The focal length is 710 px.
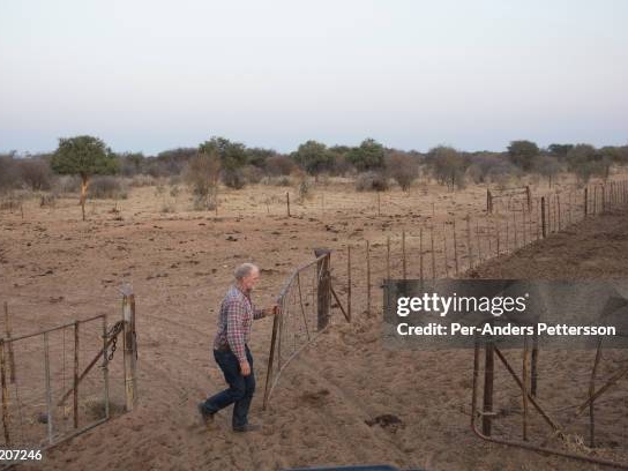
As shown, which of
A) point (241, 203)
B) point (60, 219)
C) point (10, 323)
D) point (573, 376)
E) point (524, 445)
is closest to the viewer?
point (524, 445)

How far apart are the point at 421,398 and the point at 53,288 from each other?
8.60 m

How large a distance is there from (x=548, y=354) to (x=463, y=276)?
4326 millimetres

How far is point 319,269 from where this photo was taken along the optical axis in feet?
30.6

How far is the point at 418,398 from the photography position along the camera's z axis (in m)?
6.53

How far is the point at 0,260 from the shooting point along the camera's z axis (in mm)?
15580

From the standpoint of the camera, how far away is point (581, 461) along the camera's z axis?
490cm

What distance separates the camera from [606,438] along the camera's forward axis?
5.31 m

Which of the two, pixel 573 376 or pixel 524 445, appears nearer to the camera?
pixel 524 445

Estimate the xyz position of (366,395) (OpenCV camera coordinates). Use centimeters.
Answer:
(50, 152, 674)

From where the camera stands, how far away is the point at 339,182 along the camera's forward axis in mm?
43238

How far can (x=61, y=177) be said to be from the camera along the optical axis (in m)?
40.1

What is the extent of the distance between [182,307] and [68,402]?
4.41 metres

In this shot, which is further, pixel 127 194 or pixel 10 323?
pixel 127 194

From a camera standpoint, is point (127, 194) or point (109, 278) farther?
point (127, 194)

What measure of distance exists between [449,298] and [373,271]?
9.33 ft

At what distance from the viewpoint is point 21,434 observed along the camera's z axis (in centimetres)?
604

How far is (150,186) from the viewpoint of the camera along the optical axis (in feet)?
140

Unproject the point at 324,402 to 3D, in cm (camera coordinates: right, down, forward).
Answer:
(10, 155, 659)

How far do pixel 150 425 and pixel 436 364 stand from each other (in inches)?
122

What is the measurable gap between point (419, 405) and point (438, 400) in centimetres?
21

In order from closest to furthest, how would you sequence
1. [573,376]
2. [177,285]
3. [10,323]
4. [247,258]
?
[573,376], [10,323], [177,285], [247,258]

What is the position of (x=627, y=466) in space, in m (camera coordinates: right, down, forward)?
(2.09, 1.54, 4.70)
